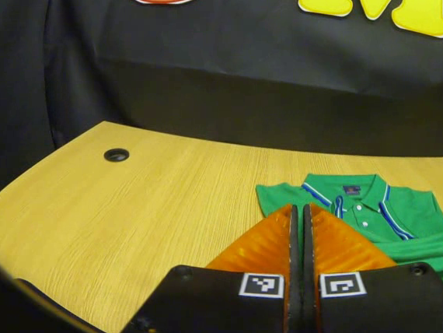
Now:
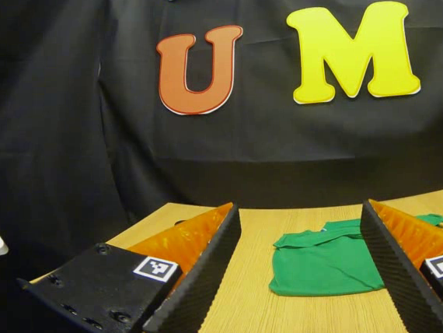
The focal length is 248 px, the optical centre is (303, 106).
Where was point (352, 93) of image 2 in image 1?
[372, 15]
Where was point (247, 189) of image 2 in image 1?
[209, 110]
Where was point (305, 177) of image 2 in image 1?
[286, 109]
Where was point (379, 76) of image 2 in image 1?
[407, 6]
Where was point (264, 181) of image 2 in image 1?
[231, 106]
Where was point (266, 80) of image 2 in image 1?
out of view
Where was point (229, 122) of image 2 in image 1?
[205, 19]
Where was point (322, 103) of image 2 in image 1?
[333, 17]
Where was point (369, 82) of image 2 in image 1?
[395, 9]
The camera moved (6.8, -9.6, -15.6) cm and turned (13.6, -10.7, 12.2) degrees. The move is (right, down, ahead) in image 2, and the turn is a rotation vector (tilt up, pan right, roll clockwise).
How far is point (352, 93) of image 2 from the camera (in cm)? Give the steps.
Same point in image 1: (372, 15)
Lens distortion: too large to triangulate
Estimated depth ≈ 64.0 cm
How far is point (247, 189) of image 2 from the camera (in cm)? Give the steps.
Same point in image 1: (209, 110)
Lens distortion: too large to triangulate
Estimated depth ≈ 65.4 cm
